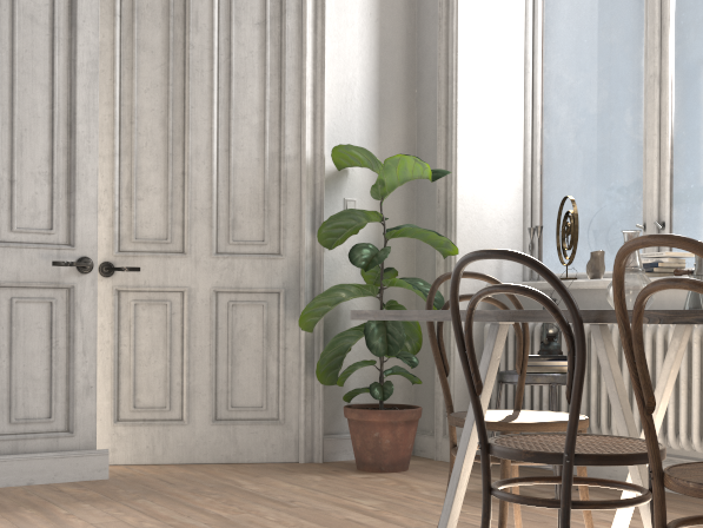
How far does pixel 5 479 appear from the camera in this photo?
4519 mm

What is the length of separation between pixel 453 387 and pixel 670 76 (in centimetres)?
186

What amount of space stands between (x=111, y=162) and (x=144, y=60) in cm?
54

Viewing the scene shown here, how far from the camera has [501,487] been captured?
265 centimetres

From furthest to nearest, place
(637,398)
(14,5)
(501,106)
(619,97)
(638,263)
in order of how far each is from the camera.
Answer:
(501,106) → (619,97) → (14,5) → (638,263) → (637,398)

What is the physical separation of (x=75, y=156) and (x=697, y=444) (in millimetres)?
2996

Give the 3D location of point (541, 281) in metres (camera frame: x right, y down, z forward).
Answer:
(0.97, 0.09, 5.33)

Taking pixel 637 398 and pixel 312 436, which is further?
pixel 312 436

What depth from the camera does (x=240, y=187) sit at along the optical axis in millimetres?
5394

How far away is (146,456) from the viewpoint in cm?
523

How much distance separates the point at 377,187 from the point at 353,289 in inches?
20.4

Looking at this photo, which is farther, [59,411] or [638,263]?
[59,411]

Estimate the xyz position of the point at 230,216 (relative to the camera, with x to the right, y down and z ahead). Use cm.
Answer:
(-62, -24, 537)

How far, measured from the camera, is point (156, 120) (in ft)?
17.5

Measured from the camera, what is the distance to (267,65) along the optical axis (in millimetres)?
5439

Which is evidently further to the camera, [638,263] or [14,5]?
[14,5]

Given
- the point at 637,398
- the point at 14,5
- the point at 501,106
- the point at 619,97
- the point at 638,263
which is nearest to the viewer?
the point at 637,398

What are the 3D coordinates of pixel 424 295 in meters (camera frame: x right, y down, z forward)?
(0.35, 0.15, 5.00)

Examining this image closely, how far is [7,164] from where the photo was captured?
4.66 meters

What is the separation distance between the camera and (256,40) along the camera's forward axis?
5445mm

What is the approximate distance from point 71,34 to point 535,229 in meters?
2.50

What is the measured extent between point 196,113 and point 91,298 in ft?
3.76

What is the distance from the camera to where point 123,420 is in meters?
5.24
